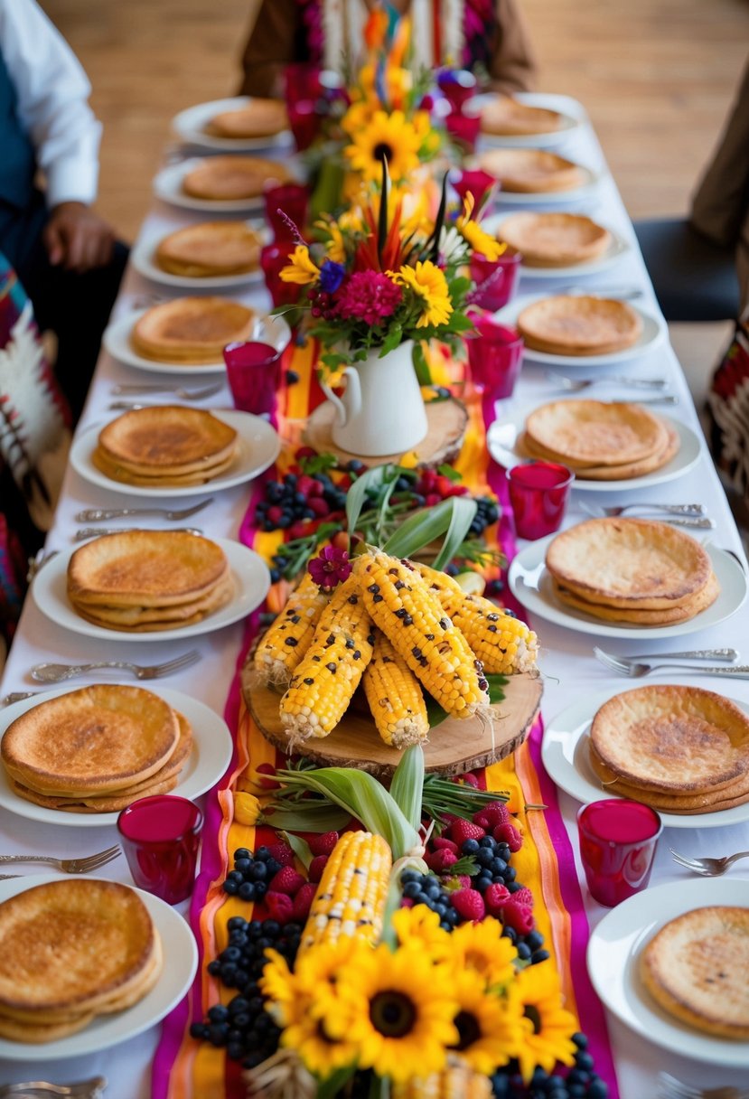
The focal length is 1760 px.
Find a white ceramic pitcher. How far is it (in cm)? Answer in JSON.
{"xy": [379, 405], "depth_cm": 224.3}
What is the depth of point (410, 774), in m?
1.701
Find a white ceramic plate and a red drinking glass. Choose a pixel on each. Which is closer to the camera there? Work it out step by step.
White ceramic plate: at (233, 611), depth ≈ 201.2 cm
Red drinking glass: at (617, 848), depth ≈ 161.5 cm
Comparison: 161.5 < 201.2
Closer: red drinking glass
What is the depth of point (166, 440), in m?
2.307
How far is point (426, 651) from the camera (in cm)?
177.8
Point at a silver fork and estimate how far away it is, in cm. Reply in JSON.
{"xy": [136, 668], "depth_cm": 195.6}
